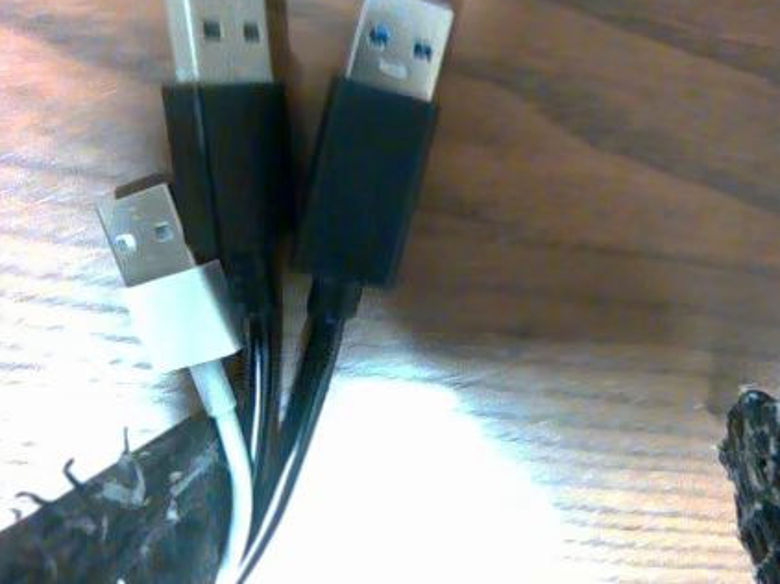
1. Hey, is the hand aimed at the wood grain at pixel column 740, row 194 to within about 1 inch? Write 1 for yes and 0 for no.
0
